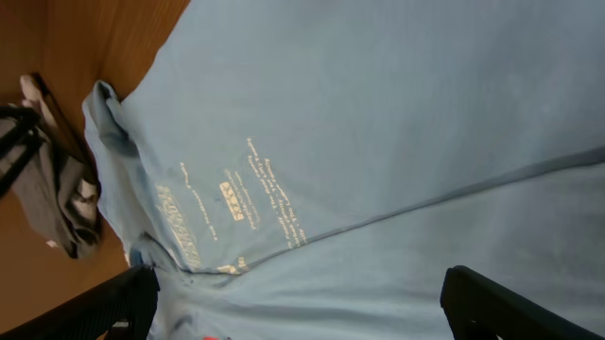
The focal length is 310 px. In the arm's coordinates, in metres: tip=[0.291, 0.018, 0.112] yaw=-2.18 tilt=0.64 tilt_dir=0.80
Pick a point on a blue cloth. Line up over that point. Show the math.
Blue cloth: pixel (316, 112)
Spot straight below the gripper: (417, 174)
Error right in the image ≈ -0.077 m
Error up in the image ≈ 0.029 m
Image right, in the arm's axes = (cos(yaw), sin(yaw)) = (cos(-2.18), sin(-2.18)) = (-0.572, -0.820)
Image up, in the arm's axes = (-sin(yaw), cos(yaw)) = (0.820, -0.572)
Move = error right · image right + error up · image up = -0.077 · (-0.572, -0.820) + 0.029 · (0.820, -0.572) = (0.068, 0.047) m
Target = tip + move = (0.291, 0.018) + (0.068, 0.047) = (0.359, 0.065) m
Distance to move = √(0.068² + 0.047²) = 0.083 m
Lined up before the move (within 0.02 m)? 0.083 ≥ 0.02, so no
